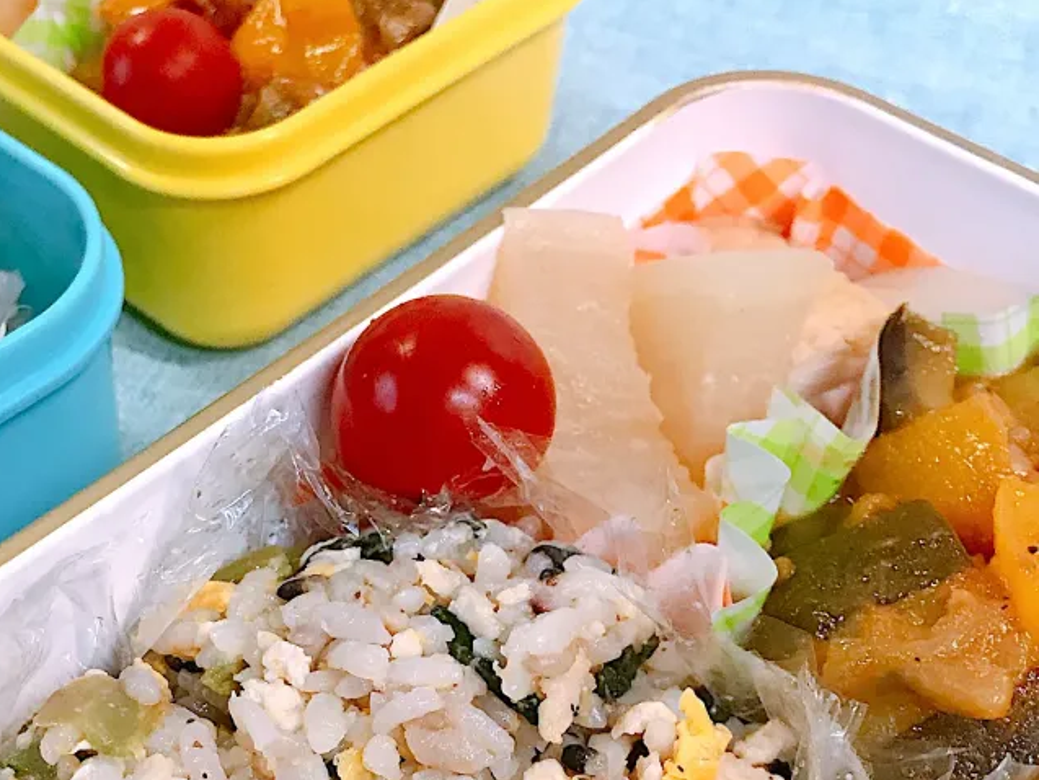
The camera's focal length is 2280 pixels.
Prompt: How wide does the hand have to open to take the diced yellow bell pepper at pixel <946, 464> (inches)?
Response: 0.8 inches

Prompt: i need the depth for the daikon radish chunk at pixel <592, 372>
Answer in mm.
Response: 290 millimetres

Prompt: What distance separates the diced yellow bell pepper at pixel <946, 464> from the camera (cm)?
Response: 27.7 centimetres

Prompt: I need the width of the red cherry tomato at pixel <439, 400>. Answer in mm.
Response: 27 millimetres

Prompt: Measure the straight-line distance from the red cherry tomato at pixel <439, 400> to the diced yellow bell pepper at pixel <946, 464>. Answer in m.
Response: 0.064 metres

